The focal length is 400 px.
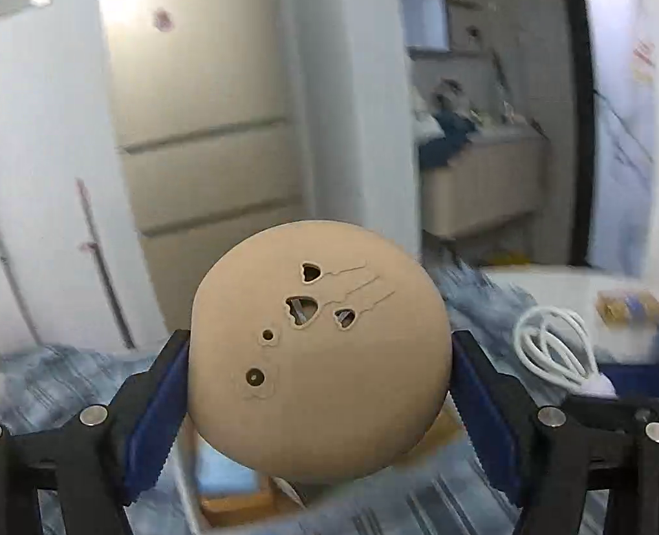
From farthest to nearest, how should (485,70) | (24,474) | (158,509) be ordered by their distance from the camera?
(485,70) → (158,509) → (24,474)

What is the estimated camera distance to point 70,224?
1374 millimetres

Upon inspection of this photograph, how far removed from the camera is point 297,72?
5.200ft

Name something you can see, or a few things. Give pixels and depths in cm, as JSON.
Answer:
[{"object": "round tan cushion", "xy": [320, 366], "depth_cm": 10.8}]

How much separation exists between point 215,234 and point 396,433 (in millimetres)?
1113

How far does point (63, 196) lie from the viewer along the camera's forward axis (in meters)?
1.326

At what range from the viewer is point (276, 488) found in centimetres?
26.6

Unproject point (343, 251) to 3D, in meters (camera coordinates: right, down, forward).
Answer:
(0.004, -0.005, 0.125)

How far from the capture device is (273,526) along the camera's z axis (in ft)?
0.714

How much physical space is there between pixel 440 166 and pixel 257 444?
4.990 feet

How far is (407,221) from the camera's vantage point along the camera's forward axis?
4.996 ft

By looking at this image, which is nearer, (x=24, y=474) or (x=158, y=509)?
(x=24, y=474)

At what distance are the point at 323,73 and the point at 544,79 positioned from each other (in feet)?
4.060

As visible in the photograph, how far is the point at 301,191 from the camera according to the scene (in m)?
1.220

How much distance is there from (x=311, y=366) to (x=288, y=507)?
0.216 m

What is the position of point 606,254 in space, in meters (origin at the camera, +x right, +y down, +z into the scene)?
(1.465, -0.030, 1.730)

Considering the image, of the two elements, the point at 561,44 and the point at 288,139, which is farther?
the point at 561,44

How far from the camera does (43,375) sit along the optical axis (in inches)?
14.61
